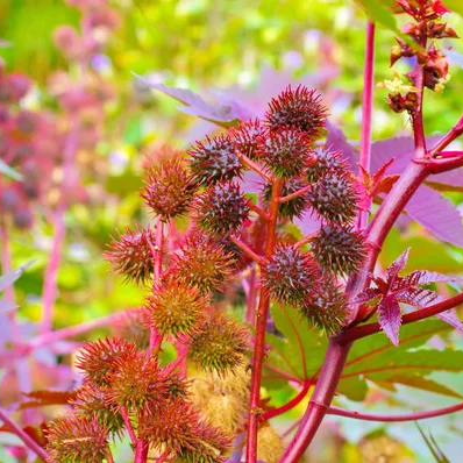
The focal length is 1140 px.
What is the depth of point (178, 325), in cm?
42.9
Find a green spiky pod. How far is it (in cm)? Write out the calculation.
Position in the image: (169, 189)
Opposite edges: (164, 221), (175, 156)
Span in pixels = √((175 − 164)² + (221 − 156)²) = 66 px
Physical span ≈ 2.6 cm
Depth = focal length × physical span / span in pixels = 1140 × 2.6 / 66 = 44.9 cm
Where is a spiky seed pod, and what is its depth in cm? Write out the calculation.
Position in the image: (142, 383)
Opposite edges: (109, 382), (186, 385)
Span in pixels = √((186 − 109)² + (385 − 382)²) = 77 px
Physical span ≈ 2.8 cm
Depth = focal length × physical span / span in pixels = 1140 × 2.8 / 77 = 41.5 cm
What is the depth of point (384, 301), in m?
0.442
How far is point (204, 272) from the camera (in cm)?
43.9
